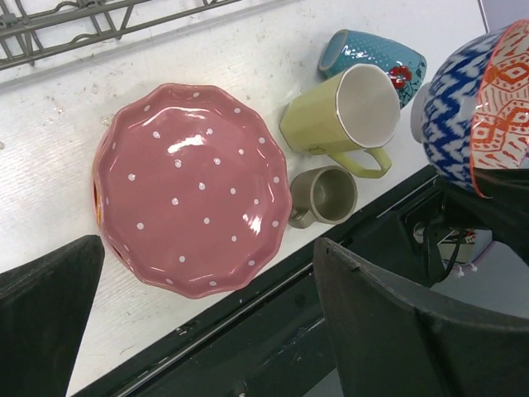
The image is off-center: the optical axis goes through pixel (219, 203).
Operator: Quick one: the small grey mug relative to the gripper fingertips, in millimetres, axes x right, y down, z forward?
Robot: 136, -33, 294
